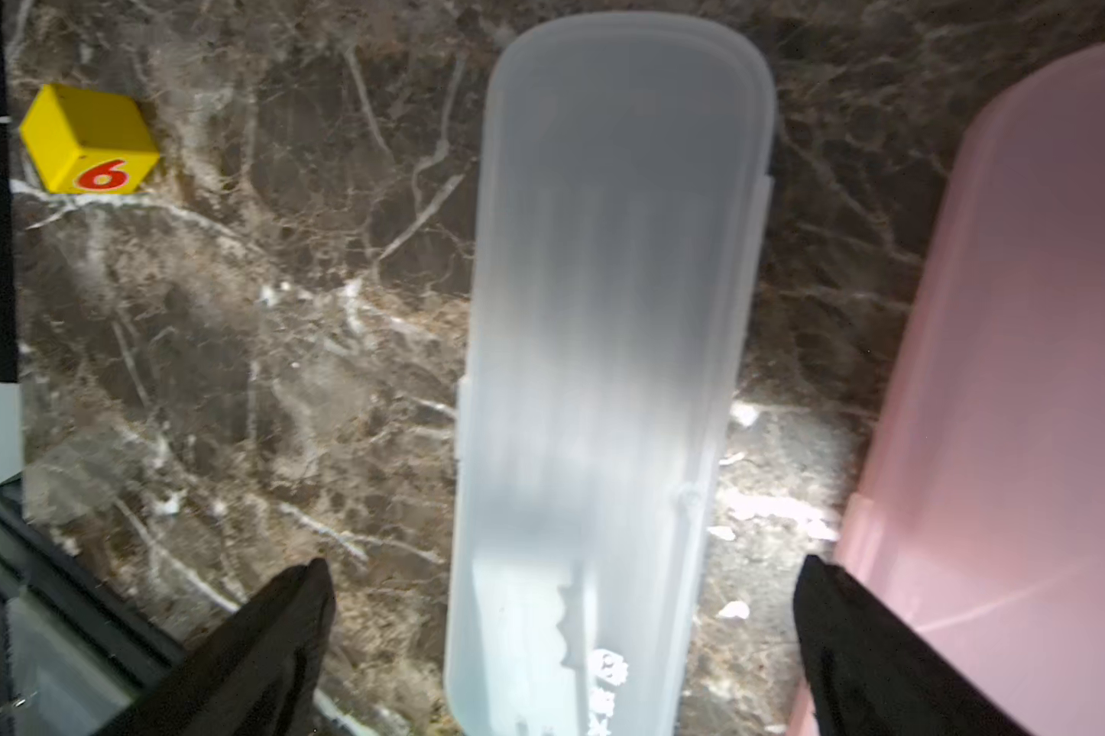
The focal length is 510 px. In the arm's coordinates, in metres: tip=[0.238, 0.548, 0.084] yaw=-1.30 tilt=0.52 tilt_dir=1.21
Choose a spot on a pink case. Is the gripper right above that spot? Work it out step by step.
Pink case: pixel (1070, 525)
Where the gripper would land: (650, 440)
Error right in the picture ≈ 0.096 m
Error up in the picture ≈ -0.002 m
Picture right, in the arm's axes = (cos(yaw), sin(yaw)) = (cos(-1.30), sin(-1.30)) = (0.267, -0.964)
Picture up, in the arm's axes = (-sin(yaw), cos(yaw)) = (0.964, 0.267)
Move = error right × picture right + error up × picture up = 0.096 × (0.267, -0.964) + (-0.002) × (0.964, 0.267) = (0.024, -0.093) m
New position = tip + move = (0.238, 0.548) + (0.024, -0.093) = (0.262, 0.455) m
Distance to move = √(0.024² + (-0.093)²) = 0.096 m
Lined up (within 0.02 m)? 0.096 ≥ 0.02, so no
